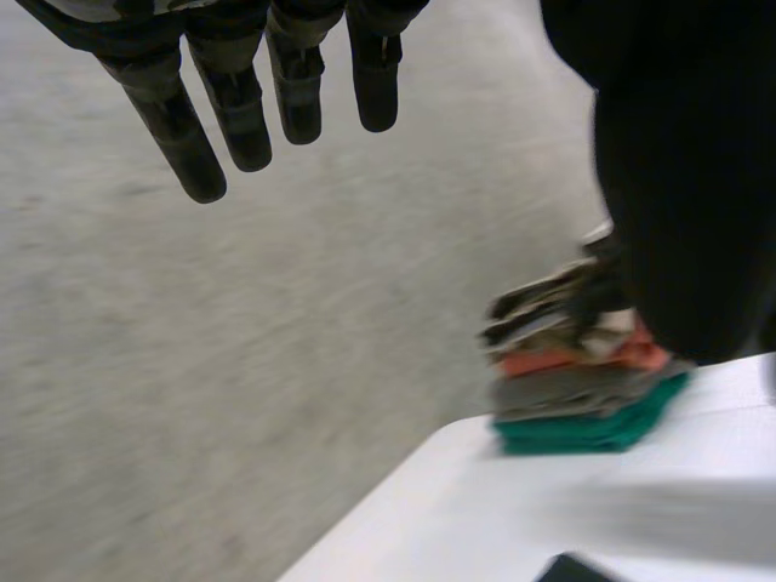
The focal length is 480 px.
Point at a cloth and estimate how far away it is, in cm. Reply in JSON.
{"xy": [566, 435], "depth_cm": 54.4}
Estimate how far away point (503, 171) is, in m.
1.43
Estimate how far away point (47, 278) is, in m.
0.57
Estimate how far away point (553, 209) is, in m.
1.58
